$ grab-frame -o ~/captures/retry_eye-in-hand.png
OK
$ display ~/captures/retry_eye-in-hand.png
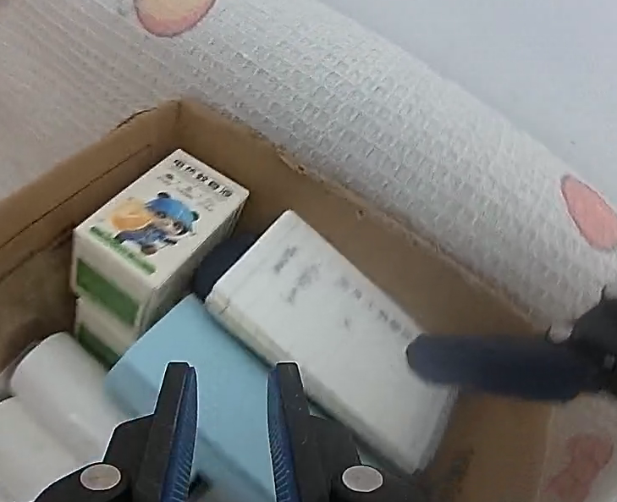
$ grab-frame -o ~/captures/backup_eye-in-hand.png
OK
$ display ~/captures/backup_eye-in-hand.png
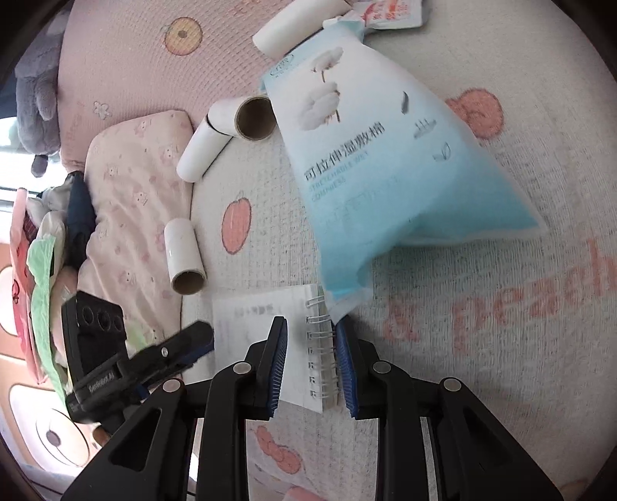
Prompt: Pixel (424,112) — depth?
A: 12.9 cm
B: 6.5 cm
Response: B

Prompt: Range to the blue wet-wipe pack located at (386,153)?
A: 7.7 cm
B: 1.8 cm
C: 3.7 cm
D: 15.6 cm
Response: A

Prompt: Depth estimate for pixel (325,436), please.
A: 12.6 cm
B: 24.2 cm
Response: A

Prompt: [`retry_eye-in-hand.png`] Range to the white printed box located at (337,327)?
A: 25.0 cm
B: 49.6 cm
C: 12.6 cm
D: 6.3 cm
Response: A

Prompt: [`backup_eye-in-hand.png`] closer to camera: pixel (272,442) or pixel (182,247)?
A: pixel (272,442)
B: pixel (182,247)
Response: A

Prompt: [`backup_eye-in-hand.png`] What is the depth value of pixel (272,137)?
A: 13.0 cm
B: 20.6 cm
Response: B

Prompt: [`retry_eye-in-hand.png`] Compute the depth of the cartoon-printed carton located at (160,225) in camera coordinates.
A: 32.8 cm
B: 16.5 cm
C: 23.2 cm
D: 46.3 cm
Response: C

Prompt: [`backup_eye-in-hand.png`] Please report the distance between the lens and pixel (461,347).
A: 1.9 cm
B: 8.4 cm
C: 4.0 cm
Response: B

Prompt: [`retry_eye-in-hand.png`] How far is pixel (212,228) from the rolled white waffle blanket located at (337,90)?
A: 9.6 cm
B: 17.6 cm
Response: A

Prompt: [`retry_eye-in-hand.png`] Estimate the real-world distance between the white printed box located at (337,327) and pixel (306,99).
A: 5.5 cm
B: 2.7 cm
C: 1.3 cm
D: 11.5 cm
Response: D

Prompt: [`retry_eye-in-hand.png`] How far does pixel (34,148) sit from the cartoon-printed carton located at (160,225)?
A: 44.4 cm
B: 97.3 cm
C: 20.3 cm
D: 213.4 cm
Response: C

